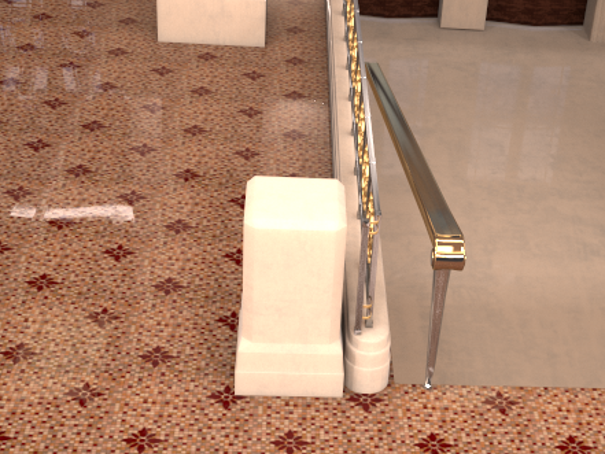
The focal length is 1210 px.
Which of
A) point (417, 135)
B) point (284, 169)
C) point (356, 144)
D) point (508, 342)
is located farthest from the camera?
point (417, 135)

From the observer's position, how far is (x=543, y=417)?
4.90 meters

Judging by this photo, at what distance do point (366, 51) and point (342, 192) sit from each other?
11.4 metres

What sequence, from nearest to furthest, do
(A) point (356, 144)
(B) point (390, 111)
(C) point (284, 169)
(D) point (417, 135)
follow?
(A) point (356, 144) → (C) point (284, 169) → (B) point (390, 111) → (D) point (417, 135)

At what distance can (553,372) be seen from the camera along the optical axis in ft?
33.1

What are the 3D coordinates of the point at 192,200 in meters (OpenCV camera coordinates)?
(-0.56, -0.13, 6.34)

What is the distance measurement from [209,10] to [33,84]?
50.2 inches

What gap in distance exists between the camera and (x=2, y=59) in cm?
776

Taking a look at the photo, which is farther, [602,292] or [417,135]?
[417,135]

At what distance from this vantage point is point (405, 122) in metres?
6.79

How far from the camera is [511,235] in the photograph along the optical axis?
12037mm

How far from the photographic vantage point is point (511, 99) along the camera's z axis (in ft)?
48.8

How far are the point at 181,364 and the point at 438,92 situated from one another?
1031 cm

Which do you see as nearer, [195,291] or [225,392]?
[225,392]

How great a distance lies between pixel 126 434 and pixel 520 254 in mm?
7548

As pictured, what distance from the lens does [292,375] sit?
4916 millimetres

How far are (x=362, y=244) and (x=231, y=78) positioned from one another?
3.21 meters

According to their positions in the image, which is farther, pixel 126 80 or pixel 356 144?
pixel 126 80

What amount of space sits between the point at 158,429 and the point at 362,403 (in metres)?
0.83

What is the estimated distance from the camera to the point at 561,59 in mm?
16084

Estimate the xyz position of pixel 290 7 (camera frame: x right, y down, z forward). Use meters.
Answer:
(-0.08, -1.58, 8.81)

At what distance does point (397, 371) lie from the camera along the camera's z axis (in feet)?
32.9

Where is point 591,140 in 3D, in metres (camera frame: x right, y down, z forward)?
(3.40, -1.02, 14.00)
